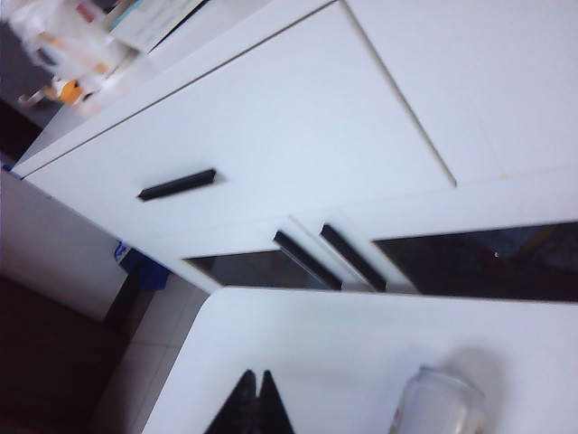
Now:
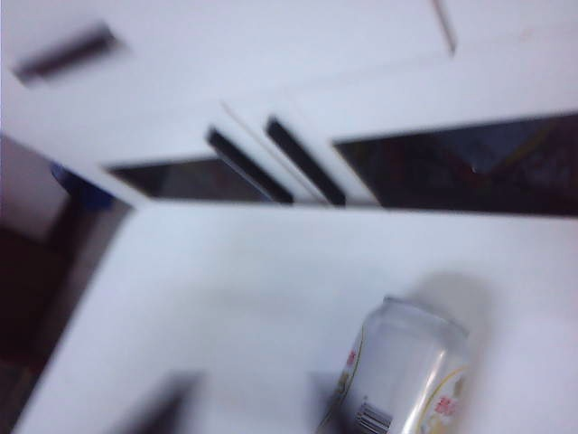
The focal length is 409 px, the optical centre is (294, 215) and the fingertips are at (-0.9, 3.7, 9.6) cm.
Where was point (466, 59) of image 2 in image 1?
[465, 190]
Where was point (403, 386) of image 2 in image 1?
[436, 433]
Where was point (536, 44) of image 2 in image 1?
[513, 181]
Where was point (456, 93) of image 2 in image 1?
[463, 209]
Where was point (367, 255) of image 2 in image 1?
[405, 332]
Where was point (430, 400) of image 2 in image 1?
out of view
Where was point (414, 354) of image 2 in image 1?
[444, 410]
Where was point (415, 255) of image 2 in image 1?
[445, 332]
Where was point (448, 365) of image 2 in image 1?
[469, 418]
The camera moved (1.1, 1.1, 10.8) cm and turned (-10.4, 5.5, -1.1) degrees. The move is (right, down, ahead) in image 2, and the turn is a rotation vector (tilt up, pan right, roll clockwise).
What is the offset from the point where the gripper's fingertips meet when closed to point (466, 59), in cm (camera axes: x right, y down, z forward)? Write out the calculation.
Same point in image 1: (465, 190)
Lens distortion: small
With the camera's turn undone = (465, 190) rotated by (10.4, -5.5, 1.1) degrees = (425, 119)
Disparity in y = 119 - 59 = 60 px
Pixels from centre = 119 - 215 = -96 px
Depth = (focal length · move down - pixels from centre · move ahead) / disparity = (409 · 1.1 - (-96) · 10.8) / 60 = (449.9 - (-1036.8)) / 60 = 1486.7 / 60 = 24.8 cm
Right of the camera = (x - centre x) · depth / focal length = (466 - 294) · 24.8 / 409 = 10.4 cm
Down from the camera = (y - centre y) · depth / focal length = (59 - 215) · 24.8 / 409 = -9.5 cm
From the fingertips = (right, down, depth) - fingertips = (10.4, -9.5, 24.8) - (-0.9, 3.7, 9.6) = (11.3, -13.2, 15.2) cm
Is that point where the fingertips would close? no
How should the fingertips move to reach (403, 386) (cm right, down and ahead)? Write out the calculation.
Same point in image 1: (436, 433)
Lens distortion: small
With the camera's turn undone = (436, 433) rotated by (10.4, -5.5, 1.1) degrees = (382, 343)
Disparity in y = 343 - 386 = -43 px
Pixels from centre = 343 - 215 = 128 px
Depth = (focal length · move down - pixels from centre · move ahead) / disparity = (409 · 1.1 - 128 · 10.8) / (-43) = (449.9 - 1382.4) / (-43) = -932.5 / (-43) = 21.7 cm
Right of the camera = (x - centre x) · depth / focal length = (403 - 294) · 21.7 / 409 = 5.8 cm
Down from the camera = (y - centre y) · depth / focal length = (386 - 215) · 21.7 / 409 = 9.1 cm
From the fingertips = (right, down, depth) - fingertips = (5.8, 9.1, 21.7) - (-0.9, 3.7, 9.6) = (6.7, 5.4, 12.1) cm
Is that point where the fingertips would close? no
